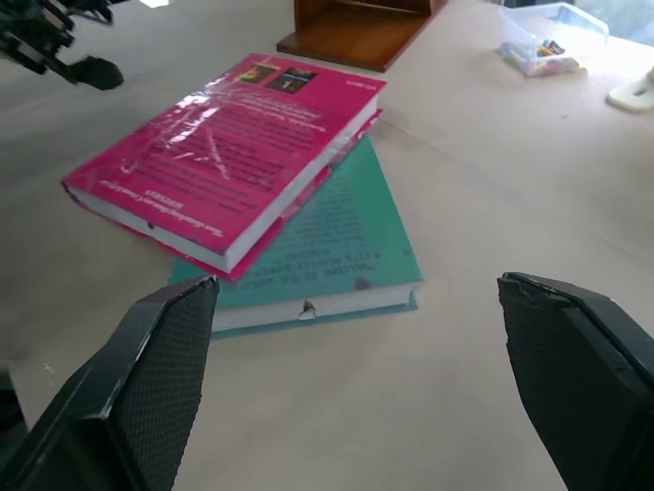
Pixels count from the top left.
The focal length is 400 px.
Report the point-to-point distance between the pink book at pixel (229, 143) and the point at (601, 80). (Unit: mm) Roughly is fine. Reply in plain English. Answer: Looks like 435 mm.
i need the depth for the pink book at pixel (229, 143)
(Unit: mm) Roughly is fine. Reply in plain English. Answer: The camera is 314 mm from the pink book at pixel (229, 143).
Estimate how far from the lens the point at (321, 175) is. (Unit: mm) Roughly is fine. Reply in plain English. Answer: It's 311 mm away.
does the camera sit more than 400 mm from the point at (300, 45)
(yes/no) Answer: Yes
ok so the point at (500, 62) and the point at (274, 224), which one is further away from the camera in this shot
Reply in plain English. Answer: The point at (500, 62) is further away.
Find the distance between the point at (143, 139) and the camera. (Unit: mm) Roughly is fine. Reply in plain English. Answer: Looks like 332 mm.
